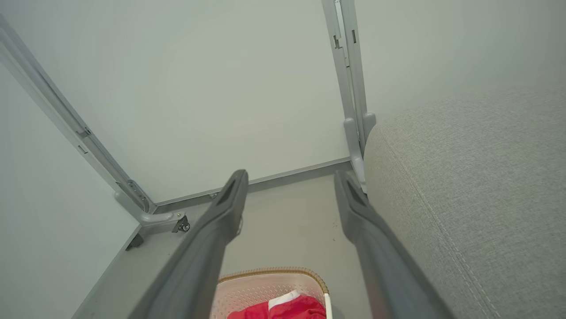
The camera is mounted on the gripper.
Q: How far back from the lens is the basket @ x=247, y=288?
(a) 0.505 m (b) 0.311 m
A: (a)
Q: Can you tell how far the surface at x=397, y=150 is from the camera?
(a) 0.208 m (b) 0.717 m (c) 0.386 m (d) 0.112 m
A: (c)
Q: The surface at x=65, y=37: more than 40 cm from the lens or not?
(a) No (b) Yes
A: (b)
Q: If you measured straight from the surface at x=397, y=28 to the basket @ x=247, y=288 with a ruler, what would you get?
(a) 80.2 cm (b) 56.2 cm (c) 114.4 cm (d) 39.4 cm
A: (a)
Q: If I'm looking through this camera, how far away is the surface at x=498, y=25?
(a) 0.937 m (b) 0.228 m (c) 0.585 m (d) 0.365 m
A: (c)
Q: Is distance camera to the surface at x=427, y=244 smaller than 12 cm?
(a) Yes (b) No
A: (b)
